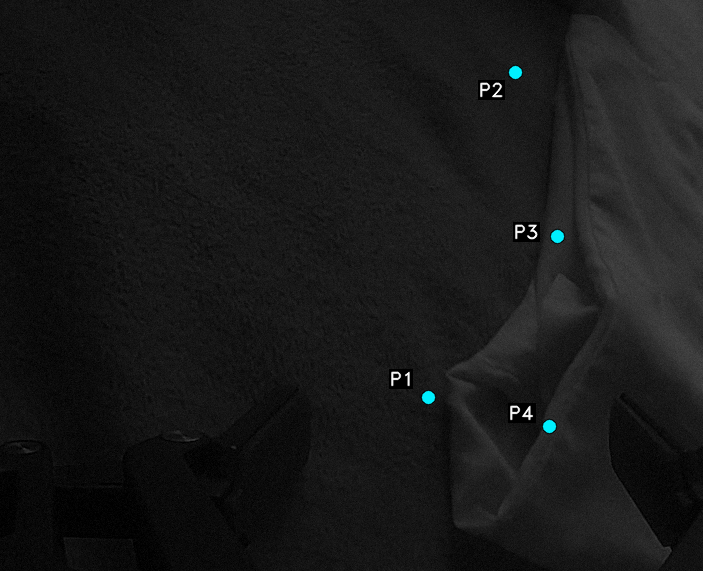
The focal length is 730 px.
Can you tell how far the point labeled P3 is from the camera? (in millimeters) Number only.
257

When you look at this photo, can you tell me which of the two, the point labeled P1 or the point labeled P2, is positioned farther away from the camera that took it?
point labeled P2

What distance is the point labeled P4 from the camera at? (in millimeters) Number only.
189

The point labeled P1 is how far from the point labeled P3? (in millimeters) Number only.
96

